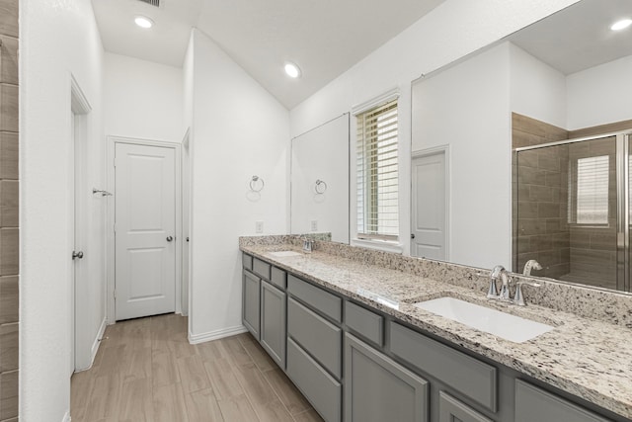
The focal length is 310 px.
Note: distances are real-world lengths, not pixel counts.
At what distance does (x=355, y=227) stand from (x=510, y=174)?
1.28 m

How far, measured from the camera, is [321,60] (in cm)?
259

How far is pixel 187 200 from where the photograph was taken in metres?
3.63

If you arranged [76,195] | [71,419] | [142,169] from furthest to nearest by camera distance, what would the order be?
[142,169] > [76,195] > [71,419]

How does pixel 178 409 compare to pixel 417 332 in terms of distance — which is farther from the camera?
pixel 178 409

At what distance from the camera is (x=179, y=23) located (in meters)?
2.85

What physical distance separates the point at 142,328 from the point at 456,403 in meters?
3.32

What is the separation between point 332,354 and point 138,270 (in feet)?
9.34

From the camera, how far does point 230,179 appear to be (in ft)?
10.2

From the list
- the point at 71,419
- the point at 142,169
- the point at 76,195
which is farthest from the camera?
the point at 142,169

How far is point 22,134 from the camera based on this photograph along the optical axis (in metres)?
1.23

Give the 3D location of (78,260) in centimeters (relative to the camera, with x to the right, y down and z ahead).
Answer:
(-187, 39, 246)

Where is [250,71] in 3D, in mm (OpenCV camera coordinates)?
(-666, -1412, 3164)

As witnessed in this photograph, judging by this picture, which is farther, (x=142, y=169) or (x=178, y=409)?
(x=142, y=169)

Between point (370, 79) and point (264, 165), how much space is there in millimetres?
1487

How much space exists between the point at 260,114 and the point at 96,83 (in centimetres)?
149

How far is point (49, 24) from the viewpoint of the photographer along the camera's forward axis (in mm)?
1509

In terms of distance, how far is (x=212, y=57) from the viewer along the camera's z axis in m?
3.00

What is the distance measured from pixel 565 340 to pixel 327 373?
3.77ft

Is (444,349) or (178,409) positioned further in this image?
(178,409)

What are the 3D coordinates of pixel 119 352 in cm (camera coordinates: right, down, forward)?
(-174, 126, 278)

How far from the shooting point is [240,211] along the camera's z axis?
125 inches

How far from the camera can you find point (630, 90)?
1112mm
